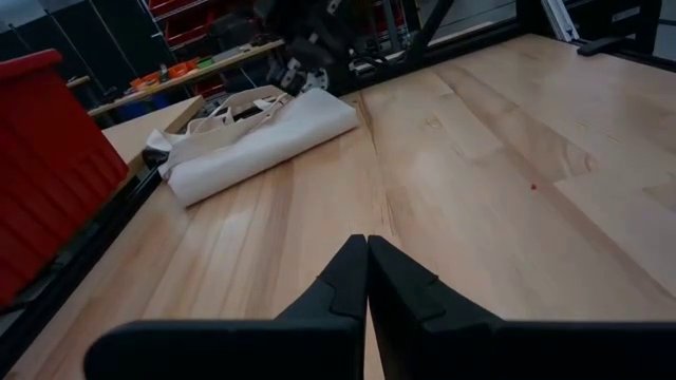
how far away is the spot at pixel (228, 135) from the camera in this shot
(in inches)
23.4
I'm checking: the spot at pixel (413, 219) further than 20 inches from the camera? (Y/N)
N
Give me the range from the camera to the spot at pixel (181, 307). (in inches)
12.6
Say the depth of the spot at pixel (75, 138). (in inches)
19.4
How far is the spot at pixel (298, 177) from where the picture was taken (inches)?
18.0
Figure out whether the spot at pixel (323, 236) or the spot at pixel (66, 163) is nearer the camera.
spot at pixel (323, 236)
